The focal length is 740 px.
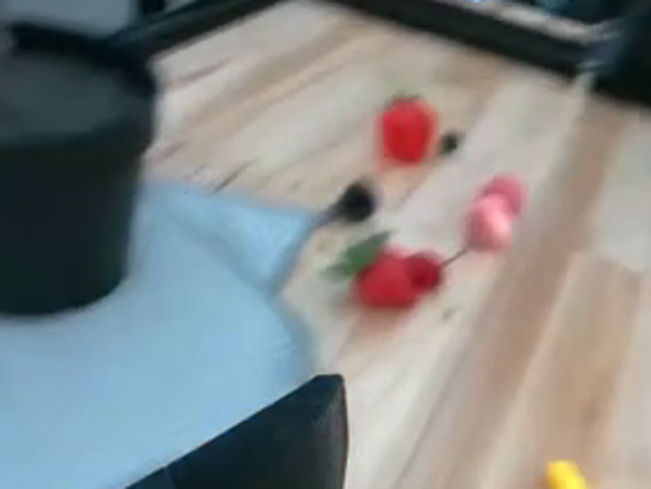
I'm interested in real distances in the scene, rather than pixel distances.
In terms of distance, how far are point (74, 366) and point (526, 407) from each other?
199 millimetres

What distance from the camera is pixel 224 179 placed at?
1.554 ft

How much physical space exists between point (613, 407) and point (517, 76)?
0.421 meters

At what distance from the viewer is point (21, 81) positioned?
1.117 feet

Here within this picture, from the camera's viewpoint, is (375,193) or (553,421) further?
(375,193)

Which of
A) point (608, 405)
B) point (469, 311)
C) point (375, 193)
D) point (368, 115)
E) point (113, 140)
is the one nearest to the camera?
point (113, 140)

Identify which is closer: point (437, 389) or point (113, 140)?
point (113, 140)

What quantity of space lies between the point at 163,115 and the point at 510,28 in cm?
39.4

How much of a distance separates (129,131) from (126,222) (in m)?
0.054

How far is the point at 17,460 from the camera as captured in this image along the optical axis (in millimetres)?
290

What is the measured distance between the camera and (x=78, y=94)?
0.355 metres

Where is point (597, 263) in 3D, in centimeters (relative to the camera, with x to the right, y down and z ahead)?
(16.9, 1.2, 44.0)

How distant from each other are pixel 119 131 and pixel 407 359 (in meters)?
0.161

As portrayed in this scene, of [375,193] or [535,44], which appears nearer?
[375,193]

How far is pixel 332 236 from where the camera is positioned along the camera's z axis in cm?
43.6

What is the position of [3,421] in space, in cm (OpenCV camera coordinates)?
(-11.9, 6.8, 30.4)

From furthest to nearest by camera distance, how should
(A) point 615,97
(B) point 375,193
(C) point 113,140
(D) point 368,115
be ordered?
(A) point 615,97
(D) point 368,115
(B) point 375,193
(C) point 113,140

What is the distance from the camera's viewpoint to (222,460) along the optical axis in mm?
78

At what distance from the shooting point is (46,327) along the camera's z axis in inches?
13.67

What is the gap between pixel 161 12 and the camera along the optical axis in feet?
2.139

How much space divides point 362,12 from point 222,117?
28.8cm

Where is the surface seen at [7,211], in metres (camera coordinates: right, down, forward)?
(-0.119, -0.012, 0.311)

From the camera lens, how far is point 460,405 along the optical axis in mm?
334
